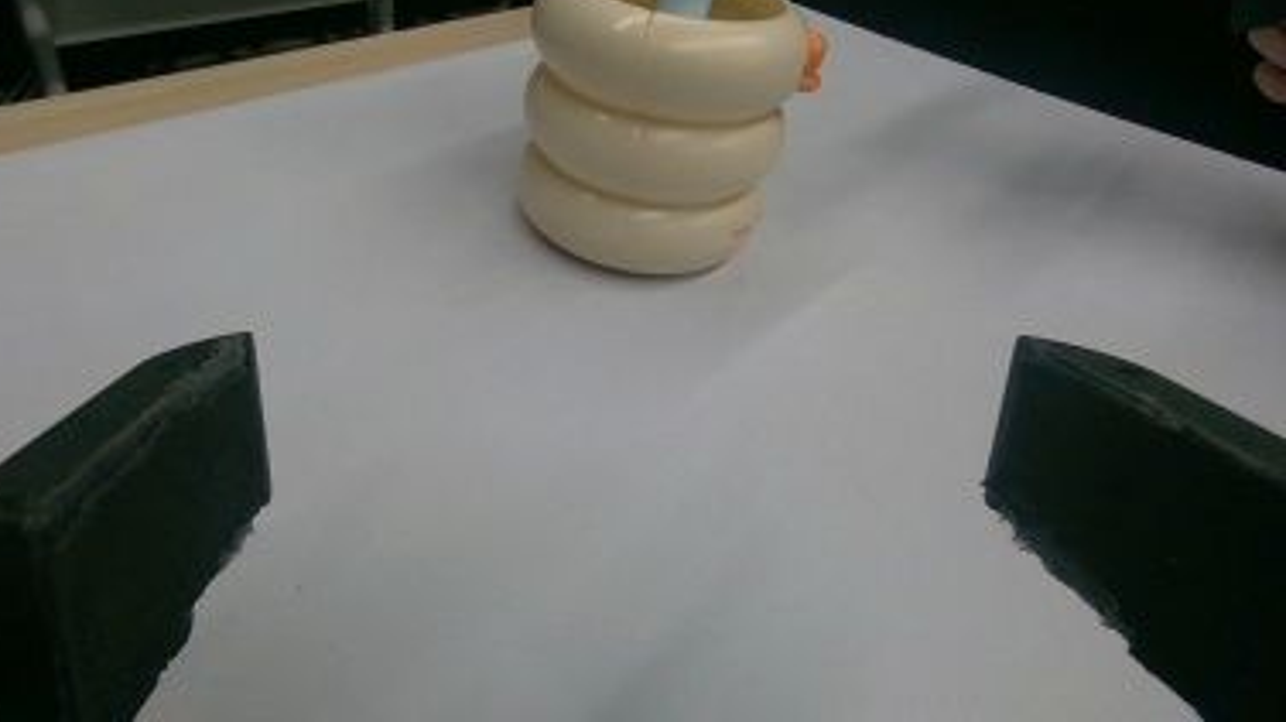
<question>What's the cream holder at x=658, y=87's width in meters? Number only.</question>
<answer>0.097</answer>
